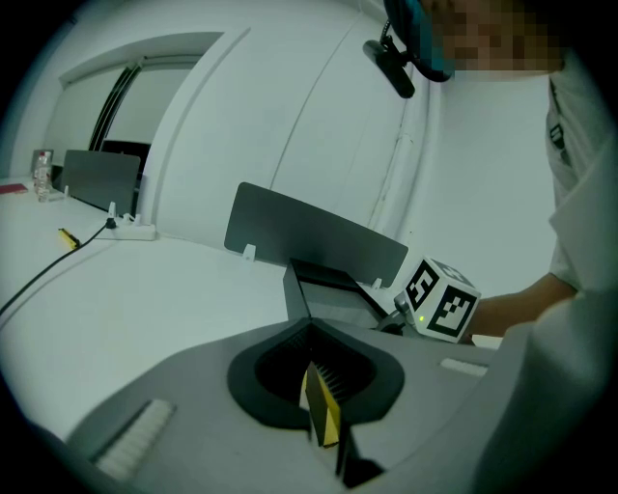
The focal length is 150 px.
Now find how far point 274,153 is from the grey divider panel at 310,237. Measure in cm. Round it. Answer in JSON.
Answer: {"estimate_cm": 37}
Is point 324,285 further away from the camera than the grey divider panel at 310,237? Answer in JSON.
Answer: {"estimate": false}
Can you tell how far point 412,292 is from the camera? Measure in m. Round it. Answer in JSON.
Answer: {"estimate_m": 0.16}
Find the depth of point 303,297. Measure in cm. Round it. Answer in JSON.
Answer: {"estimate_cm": 25}
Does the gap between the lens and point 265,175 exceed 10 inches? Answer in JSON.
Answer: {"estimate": true}
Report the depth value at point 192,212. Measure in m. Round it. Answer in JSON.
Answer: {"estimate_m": 0.50}
